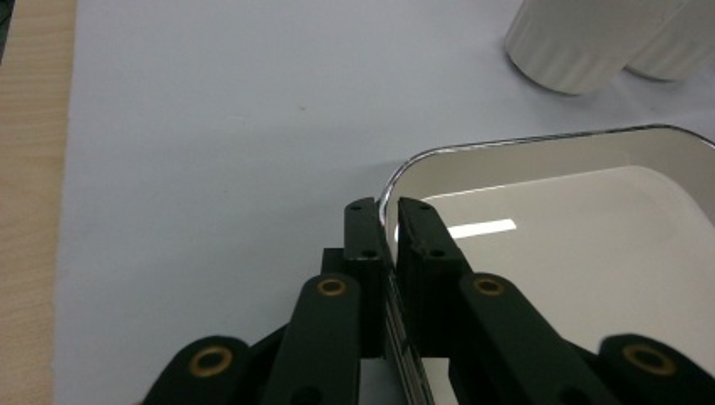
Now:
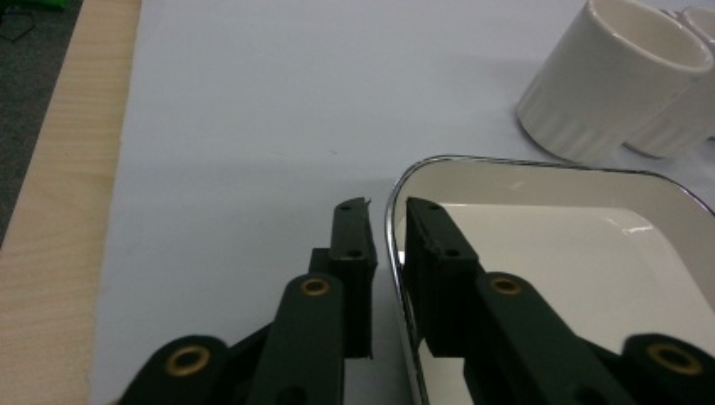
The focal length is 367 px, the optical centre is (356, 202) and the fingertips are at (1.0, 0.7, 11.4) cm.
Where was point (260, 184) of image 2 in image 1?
[225, 151]
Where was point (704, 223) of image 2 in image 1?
out of view
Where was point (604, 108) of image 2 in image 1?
[600, 28]
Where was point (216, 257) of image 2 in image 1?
[182, 233]
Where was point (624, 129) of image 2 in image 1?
[625, 50]
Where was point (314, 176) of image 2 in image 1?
[285, 137]
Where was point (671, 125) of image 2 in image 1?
[681, 41]
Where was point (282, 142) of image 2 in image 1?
[246, 103]
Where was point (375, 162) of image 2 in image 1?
[352, 117]
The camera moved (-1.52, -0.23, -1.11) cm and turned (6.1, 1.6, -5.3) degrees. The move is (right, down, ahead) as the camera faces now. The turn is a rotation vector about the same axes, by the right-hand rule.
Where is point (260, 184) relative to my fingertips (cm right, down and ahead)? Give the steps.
Same point in image 1: (225, 151)
Lens distortion: small
Corrected for the turn = (225, 151) rotated by (-6.1, -1.6, 5.3) degrees = (218, 178)
Shift in x = 218 - 260 = -42 px
Pixels from centre = 218 - 356 = -138 px
Depth = (focal length * move right - pixels from centre * move ahead) / shift = (367 * (-1.52) - (-138) * (-1.11)) / (-42) = (-557.84 - 153.18) / (-42) = -711.02 / (-42) = 16.9 cm
Right of the camera = (x - centre x) * depth / focal length = (260 - 356) * 16.9 / 367 = -4.4 cm
Down from the camera = (y - centre y) * depth / focal length = (184 - 202) * 16.9 / 367 = -0.8 cm
Offset = (right, down, depth) - fingertips = (-4.4, -0.8, 16.9) - (1.0, 0.7, 11.4) = (-5.4, -1.5, 5.5) cm
Between the fingers? no
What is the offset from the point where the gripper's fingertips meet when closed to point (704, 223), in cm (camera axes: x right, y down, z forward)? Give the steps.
Same point in image 1: out of view, so can't triangulate
Depth by eye ≈ 16.8 cm
Right of the camera ≈ 16.1 cm
Down from the camera ≈ 1.0 cm
Offset = (right, down, depth) - fingertips = (16.1, 1.0, 16.8) - (1.0, 0.7, 11.4) = (15.1, 0.3, 5.4) cm
Between the fingers? no
